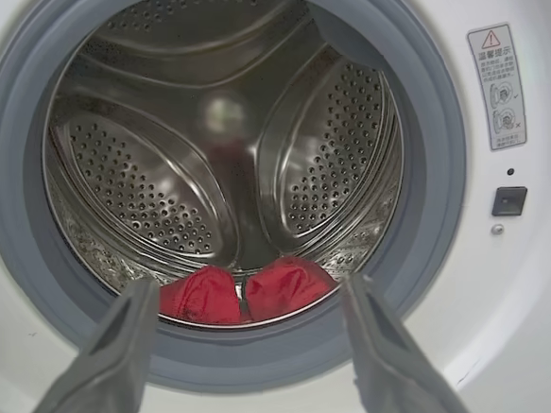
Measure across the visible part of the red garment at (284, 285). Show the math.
Actual size ≈ 9.7 cm
Endpoints: (247, 304), (322, 267)
Apparent size = √((322 − 247)² + (304 − 267)²) = 84 px
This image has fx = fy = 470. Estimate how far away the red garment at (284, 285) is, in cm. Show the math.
Depth = focal length × actual size ÷ apparent size = 470 × 9.7 ÷ 84 = 54.3 cm
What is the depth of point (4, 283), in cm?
35.5
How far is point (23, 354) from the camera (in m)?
0.38
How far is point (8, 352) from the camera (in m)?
0.38
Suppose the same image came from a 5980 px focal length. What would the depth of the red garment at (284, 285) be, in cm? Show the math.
Depth = focal length × actual size ÷ apparent size = 5980 × 9.7 ÷ 84 = 690.5 cm
